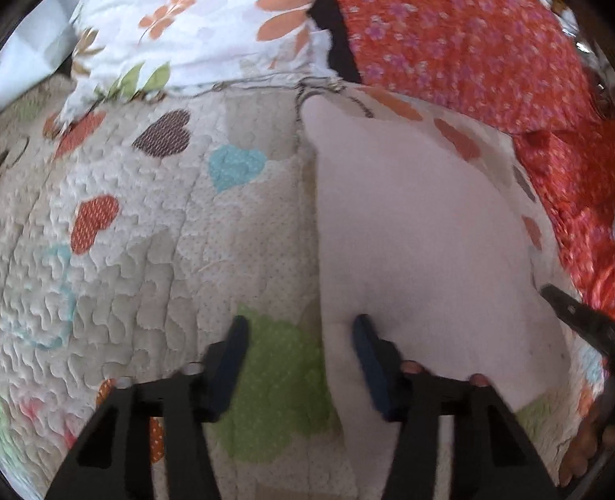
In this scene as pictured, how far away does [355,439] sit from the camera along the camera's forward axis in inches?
3.94

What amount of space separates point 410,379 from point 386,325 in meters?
0.061

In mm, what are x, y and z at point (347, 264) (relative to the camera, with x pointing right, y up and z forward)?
(23, -8, 140)

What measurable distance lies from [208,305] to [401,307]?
0.115 meters

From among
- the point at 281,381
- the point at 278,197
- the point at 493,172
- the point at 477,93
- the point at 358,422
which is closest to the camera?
the point at 358,422

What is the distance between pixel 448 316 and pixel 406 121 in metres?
0.262

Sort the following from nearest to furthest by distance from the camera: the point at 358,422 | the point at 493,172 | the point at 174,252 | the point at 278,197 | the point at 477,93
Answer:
the point at 358,422 < the point at 174,252 < the point at 278,197 < the point at 493,172 < the point at 477,93

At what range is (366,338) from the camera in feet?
0.305

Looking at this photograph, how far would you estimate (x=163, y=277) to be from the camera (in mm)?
143

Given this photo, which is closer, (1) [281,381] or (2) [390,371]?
(2) [390,371]

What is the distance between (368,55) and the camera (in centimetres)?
31.0

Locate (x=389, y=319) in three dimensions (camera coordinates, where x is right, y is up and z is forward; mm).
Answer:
(46, -39, 128)

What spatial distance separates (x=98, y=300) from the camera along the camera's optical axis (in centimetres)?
12.5

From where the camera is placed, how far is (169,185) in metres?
0.179

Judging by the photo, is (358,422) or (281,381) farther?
(281,381)

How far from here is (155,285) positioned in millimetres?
139

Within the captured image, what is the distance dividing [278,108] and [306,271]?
19.5 cm

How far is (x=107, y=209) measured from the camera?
6.29 inches

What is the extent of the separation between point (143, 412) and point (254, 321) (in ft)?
0.287

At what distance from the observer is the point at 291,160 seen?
0.204 m

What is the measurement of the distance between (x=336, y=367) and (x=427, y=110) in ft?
1.311

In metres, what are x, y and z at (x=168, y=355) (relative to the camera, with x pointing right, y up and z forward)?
(-0.083, -0.063, 0.119)

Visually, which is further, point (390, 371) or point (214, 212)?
point (214, 212)
